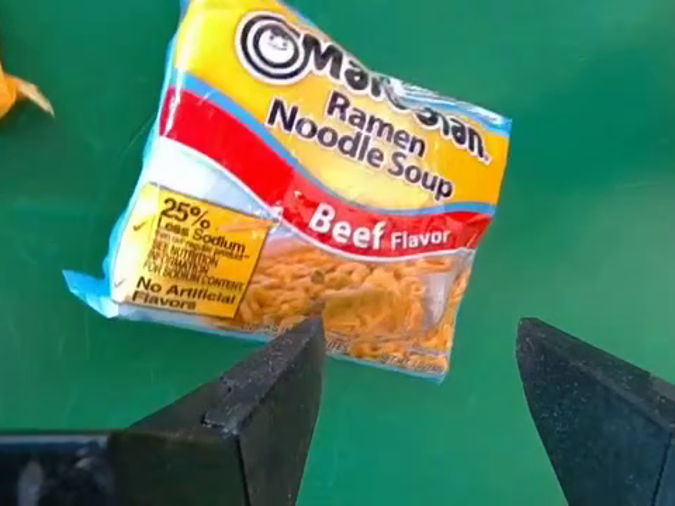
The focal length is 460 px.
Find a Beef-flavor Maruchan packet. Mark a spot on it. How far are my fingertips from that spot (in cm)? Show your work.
Where the fingertips would meet: at (423, 337), depth ≈ 11.0 cm
Beef-flavor Maruchan packet: at (307, 211), depth ≈ 14.4 cm
Forward = object depth − fingertip depth = 14.4 − 11.0 = 3.4 cm
Right of the fingertips ≈ -3.3 cm
Down from the fingertips ≈ -3.4 cm
Distance = √(forward² + right² + down²) = √(3.4² + (-3.3)² + (-3.4)²) = 5.8 cm
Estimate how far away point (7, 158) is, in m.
0.145
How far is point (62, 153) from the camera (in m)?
0.150
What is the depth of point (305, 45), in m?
0.140
